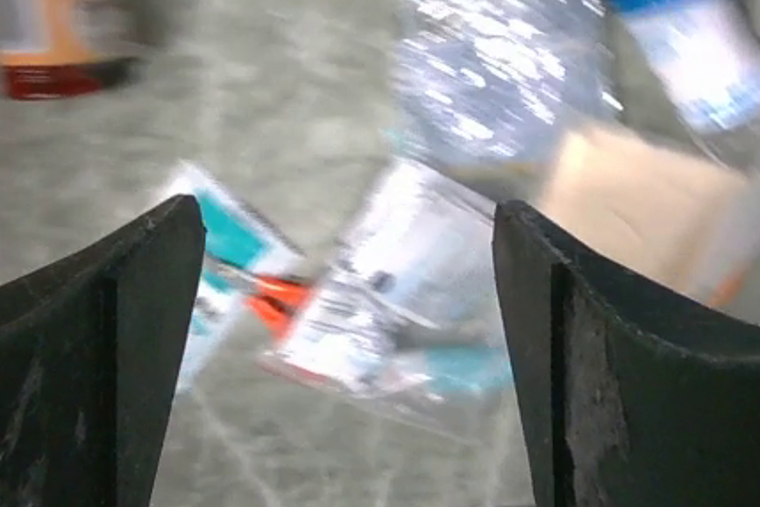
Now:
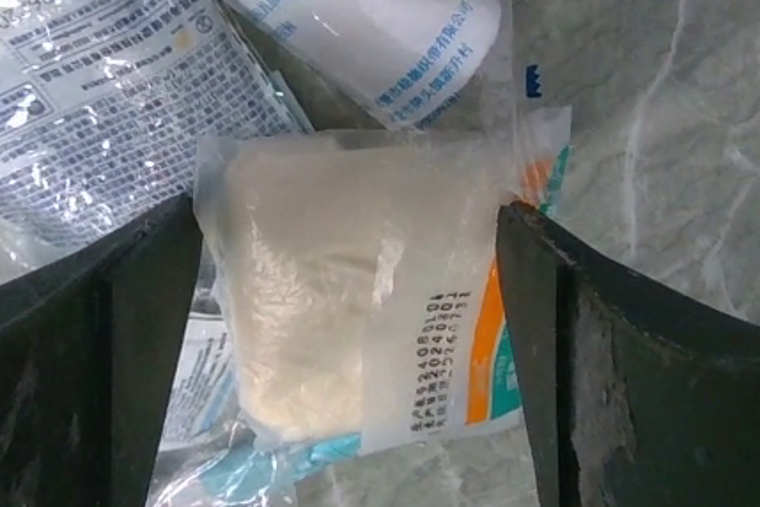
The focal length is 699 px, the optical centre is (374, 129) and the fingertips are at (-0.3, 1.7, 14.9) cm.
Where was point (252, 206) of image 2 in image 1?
[575, 165]
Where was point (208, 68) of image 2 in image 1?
[577, 62]
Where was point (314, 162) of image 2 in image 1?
[625, 146]
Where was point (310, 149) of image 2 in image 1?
[624, 137]
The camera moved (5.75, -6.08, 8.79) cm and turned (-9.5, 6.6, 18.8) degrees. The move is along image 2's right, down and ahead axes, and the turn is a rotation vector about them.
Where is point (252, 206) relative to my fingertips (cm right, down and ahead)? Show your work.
Same point in image 1: (575, 165)
Lens distortion: small
Without the rotation = (575, 165) rotated by (9.5, -6.6, -18.8) degrees = (475, -2)
Shift in x = 475 - 252 = 223 px
Pixels from centre = 475 - 374 = 101 px
Depth = (focal length * move right - pixels from centre * move ahead) / shift = (699 * 5.75 - 101 * 8.79) / 223 = (4019.25 - 887.79) / 223 = 3131.46 / 223 = 14.0 cm
Right of the camera = (x - centre x) * depth / focal length = (252 - 374) * 14.0 / 699 = -2.4 cm
Down from the camera = (y - centre y) * depth / focal length = (206 - 129) * 14.0 / 699 = 1.5 cm
From the fingertips = (right, down, depth) - fingertips = (-2.4, 1.5, 14.0) - (-0.3, 1.7, 14.9) = (-2.1, -0.2, -0.9) cm
Between the fingers? maybe
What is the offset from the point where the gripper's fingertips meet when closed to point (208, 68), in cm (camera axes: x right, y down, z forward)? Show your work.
Same point in image 1: (577, 62)
Lens distortion: small
Without the rotation = (577, 62) rotated by (9.5, -6.6, -18.8) degrees = (448, -103)
Shift in x = 448 - 208 = 240 px
Pixels from centre = 448 - 374 = 74 px
Depth = (focal length * move right - pixels from centre * move ahead) / shift = (699 * 5.75 - 74 * 8.79) / 240 = (4019.25 - 650.46) / 240 = 3368.79 / 240 = 14.0 cm
Right of the camera = (x - centre x) * depth / focal length = (208 - 374) * 14.0 / 699 = -3.3 cm
Down from the camera = (y - centre y) * depth / focal length = (68 - 129) * 14.0 / 699 = -1.2 cm
From the fingertips = (right, down, depth) - fingertips = (-3.3, -1.2, 14.0) - (-0.3, 1.7, 14.9) = (-3.0, -2.9, -0.9) cm
Between the fingers? no
